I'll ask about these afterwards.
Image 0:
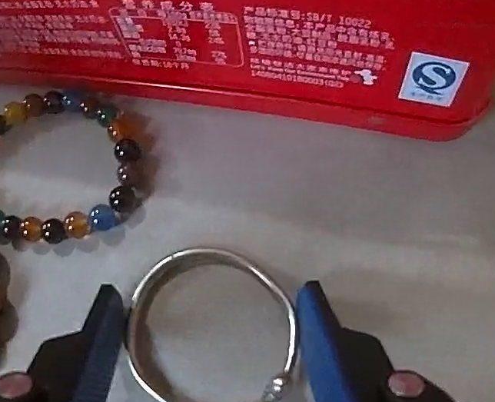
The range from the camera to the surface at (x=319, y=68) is 11.7 cm.
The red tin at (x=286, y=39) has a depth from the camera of 10.9 cm.
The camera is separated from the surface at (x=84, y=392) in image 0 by 8.1 cm.
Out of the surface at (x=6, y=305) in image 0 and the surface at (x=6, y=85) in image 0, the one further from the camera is the surface at (x=6, y=85) in image 0.
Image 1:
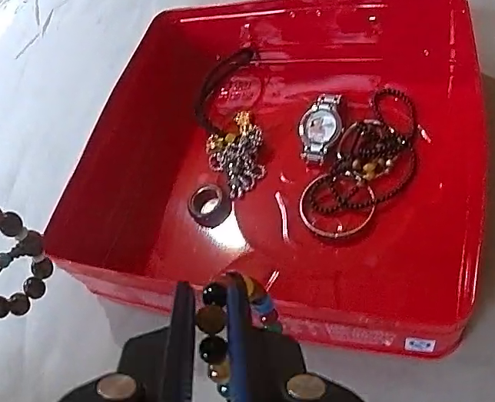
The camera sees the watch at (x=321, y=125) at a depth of 32.2 cm.
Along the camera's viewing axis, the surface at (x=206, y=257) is 31.4 cm out.
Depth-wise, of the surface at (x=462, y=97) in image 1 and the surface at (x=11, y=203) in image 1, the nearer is the surface at (x=462, y=97) in image 1.
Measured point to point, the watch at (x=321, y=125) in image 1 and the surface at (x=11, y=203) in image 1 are 28.8 cm apart.
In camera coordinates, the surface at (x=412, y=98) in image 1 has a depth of 32.8 cm.
